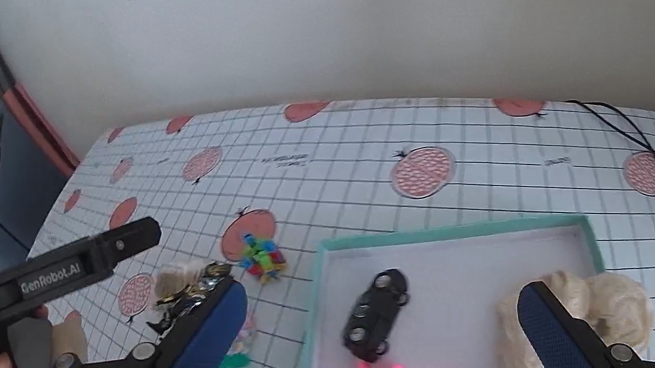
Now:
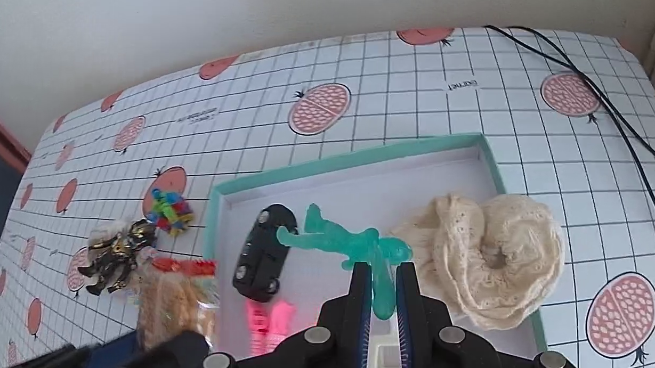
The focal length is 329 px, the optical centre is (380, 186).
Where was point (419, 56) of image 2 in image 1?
[516, 128]
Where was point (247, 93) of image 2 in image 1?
[341, 145]
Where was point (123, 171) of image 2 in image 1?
[195, 202]
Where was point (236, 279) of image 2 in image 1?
[351, 341]
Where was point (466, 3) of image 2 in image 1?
[553, 75]
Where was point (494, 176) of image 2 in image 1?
[595, 255]
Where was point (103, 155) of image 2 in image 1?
[170, 180]
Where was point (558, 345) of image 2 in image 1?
out of view
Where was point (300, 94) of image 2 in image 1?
[401, 154]
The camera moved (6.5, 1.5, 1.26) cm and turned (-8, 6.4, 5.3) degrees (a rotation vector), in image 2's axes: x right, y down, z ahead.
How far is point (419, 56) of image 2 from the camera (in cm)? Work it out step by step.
Match in image 1: (516, 128)
Lens distortion: too large to triangulate
Depth by eye ≈ 33.9 cm
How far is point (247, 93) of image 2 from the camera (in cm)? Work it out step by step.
Match in image 1: (341, 145)
Lens distortion: too large to triangulate
Depth by eye ≈ 36.2 cm
